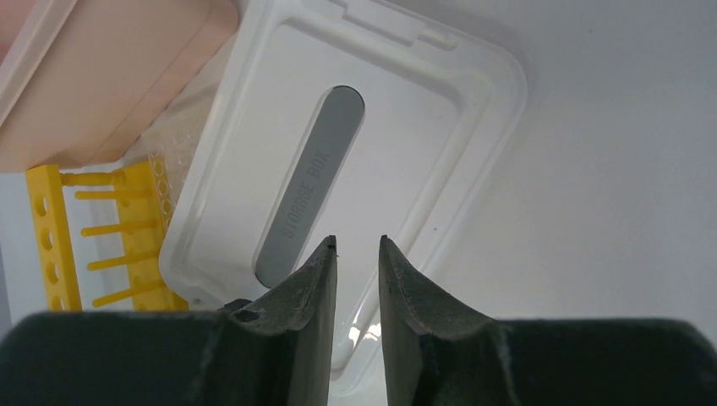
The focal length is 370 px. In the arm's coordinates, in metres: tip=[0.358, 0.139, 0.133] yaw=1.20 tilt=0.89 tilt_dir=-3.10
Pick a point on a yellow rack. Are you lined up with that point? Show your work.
Yellow rack: at (143, 223)
Where the gripper would land, going straight down: (430, 214)
Error right in the image: about -0.305 m
Error up in the image: about -0.029 m
Image right, in the arm's axes = (cos(yaw), sin(yaw)) = (cos(1.20), sin(1.20)) = (0.362, 0.932)
Image up, in the arm's axes = (-sin(yaw), cos(yaw)) = (-0.932, 0.362)
Move = error right * image right + error up * image up = -0.305 * (0.362, 0.932) + (-0.029) * (-0.932, 0.362) = (-0.083, -0.295) m
Goal = tip + move = (0.358, 0.139) + (-0.083, -0.295) = (0.275, -0.156) m
Distance to move = sqrt((-0.083)^2 + (-0.295)^2) = 0.306 m
Lined up (within 0.02 m)? 0.306 >= 0.02, so no
